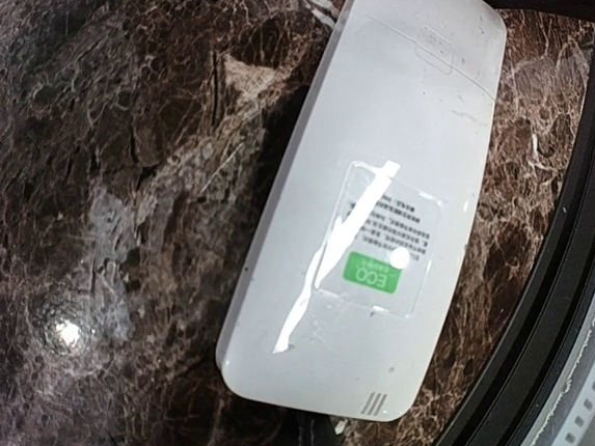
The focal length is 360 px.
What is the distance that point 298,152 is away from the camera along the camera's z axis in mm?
79

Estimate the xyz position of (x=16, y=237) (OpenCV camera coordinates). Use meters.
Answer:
(-0.074, 0.003, 0.074)

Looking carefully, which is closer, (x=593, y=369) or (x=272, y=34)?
(x=272, y=34)

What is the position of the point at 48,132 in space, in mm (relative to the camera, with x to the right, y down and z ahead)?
(-66, -24, 77)

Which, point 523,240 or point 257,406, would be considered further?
point 523,240

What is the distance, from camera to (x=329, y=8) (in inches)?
3.91

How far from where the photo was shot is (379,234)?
0.269ft

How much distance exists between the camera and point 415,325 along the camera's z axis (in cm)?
8.4

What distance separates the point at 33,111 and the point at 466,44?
0.420 feet

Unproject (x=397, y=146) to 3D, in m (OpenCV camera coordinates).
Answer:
(0.025, -0.019, 0.084)

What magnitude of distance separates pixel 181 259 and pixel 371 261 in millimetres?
47

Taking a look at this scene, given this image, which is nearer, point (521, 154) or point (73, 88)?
point (73, 88)

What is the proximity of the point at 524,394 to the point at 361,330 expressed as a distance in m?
0.11

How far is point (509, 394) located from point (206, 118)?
152mm

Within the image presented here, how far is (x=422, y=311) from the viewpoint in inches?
3.33

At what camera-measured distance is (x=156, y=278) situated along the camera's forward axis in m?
0.09

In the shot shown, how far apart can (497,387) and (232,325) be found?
0.11 m

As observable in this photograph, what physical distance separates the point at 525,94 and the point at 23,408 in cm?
21.4

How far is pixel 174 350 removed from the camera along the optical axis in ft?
0.28

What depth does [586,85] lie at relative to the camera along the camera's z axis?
0.467 feet

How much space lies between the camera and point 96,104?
80 mm
